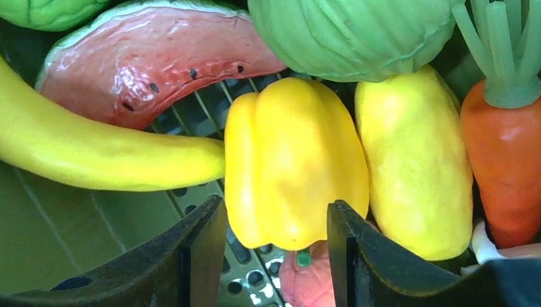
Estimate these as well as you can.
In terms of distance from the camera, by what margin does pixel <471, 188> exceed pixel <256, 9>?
About 0.042m further away.
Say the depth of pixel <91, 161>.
Close to 0.195m.
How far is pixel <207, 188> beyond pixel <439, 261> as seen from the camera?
Pixel <207, 188> sits 0.035m further back.
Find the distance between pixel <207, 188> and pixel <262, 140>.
My estimate is 0.082m.
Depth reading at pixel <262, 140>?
The camera is 0.192m from pixel <262, 140>.
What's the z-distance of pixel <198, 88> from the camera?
Roughly 0.227m from the viewpoint.
